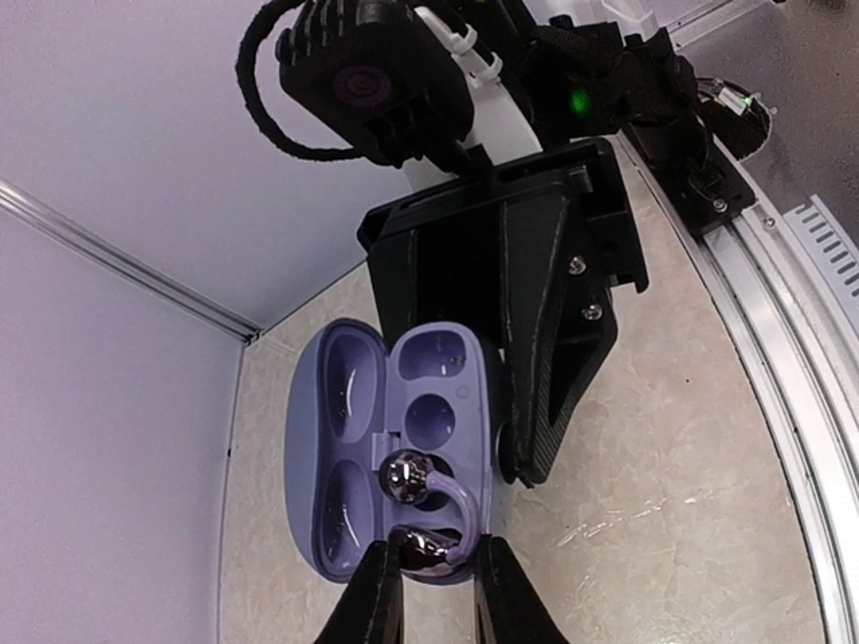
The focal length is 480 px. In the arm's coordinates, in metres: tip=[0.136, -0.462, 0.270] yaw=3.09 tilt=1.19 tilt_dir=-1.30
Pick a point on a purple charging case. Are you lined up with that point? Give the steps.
Purple charging case: pixel (365, 403)
Where the gripper would land if it went straight down: (436, 557)
Offset right in the picture: about -0.012 m
Offset up in the picture: about 0.037 m
Picture right, in the arm's axes = (cos(yaw), sin(yaw)) = (cos(3.09), sin(3.09)) = (-0.999, 0.052)
Picture up, in the arm's axes = (-sin(yaw), cos(yaw)) = (-0.052, -0.999)
Move = offset right * picture right + offset up * picture up = -0.012 * (-0.999, 0.052) + 0.037 * (-0.052, -0.999) = (0.010, -0.038) m
Target = tip + move = (0.136, -0.462) + (0.010, -0.038) = (0.146, -0.500) m
Distance to move = sqrt(0.010^2 + (-0.038)^2) = 0.039 m
Lined up (within 0.02 m)? 0.039 >= 0.02, so no
